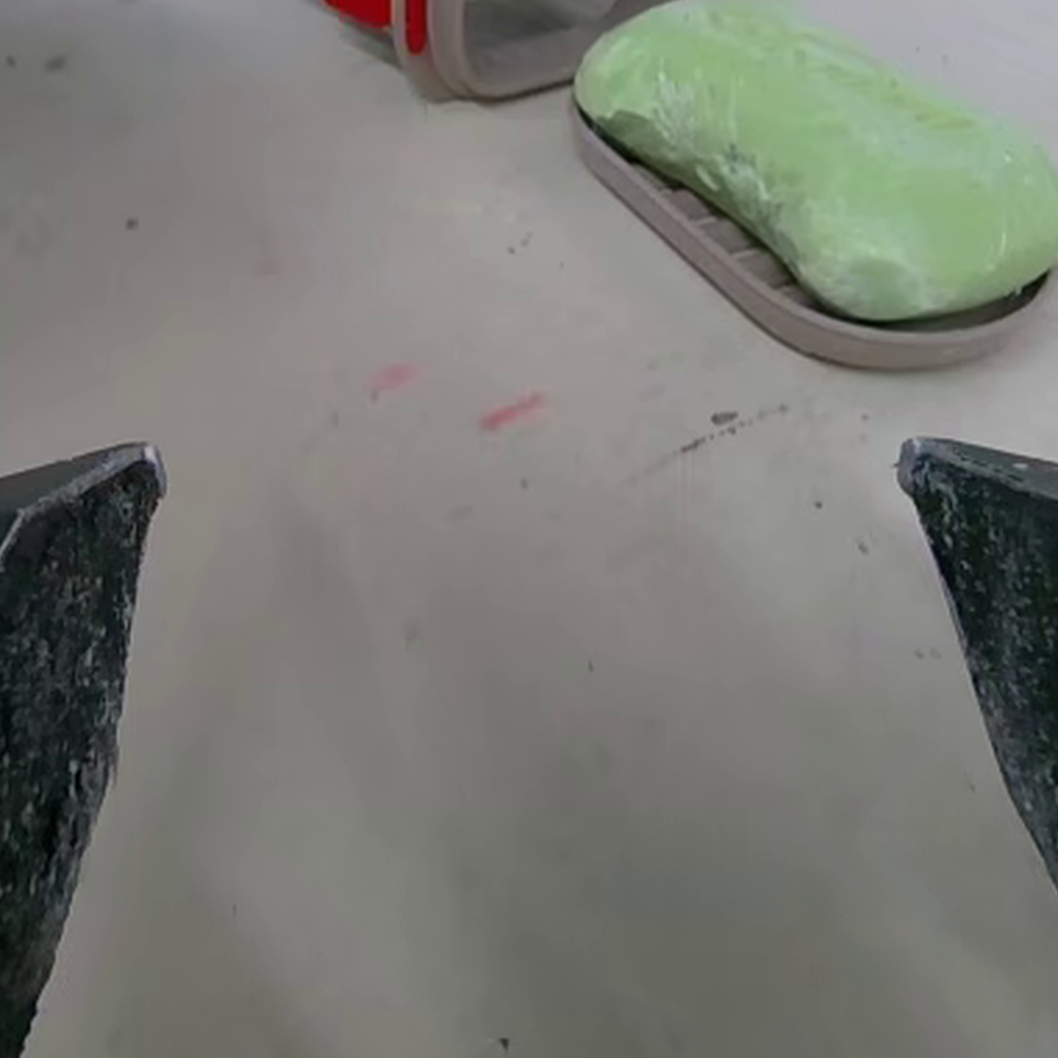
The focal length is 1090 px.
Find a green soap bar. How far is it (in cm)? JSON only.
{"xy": [901, 201], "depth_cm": 16.4}
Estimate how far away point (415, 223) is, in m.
0.20
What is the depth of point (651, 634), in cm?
12.7
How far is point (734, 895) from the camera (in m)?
0.10
